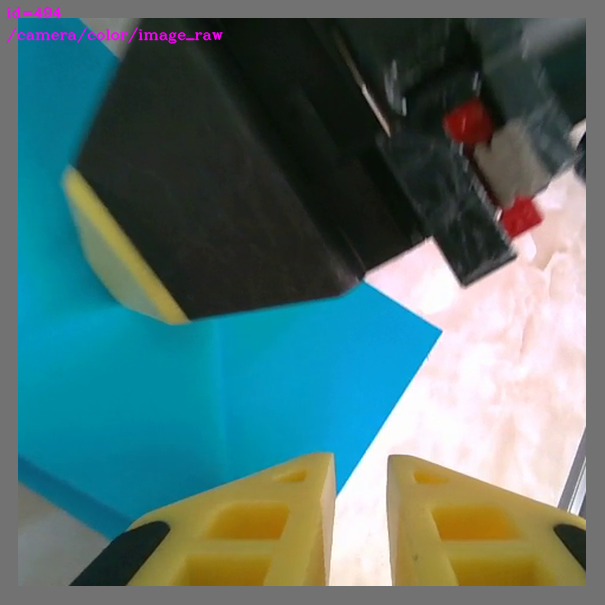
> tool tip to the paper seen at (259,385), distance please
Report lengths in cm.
approx. 5.5 centimeters
